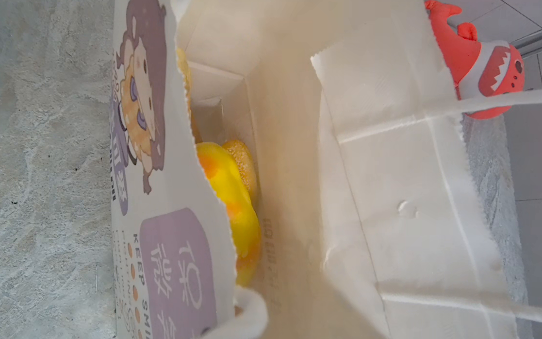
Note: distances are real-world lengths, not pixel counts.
I want to know how far the point at (244, 330) is from the point at (409, 267).
=> About 13.9 cm.
the depth at the point at (335, 65)?
=> About 20.9 cm.
Tell me how far it is between the point at (335, 65) and the point at (435, 328).
=> About 14.6 cm.
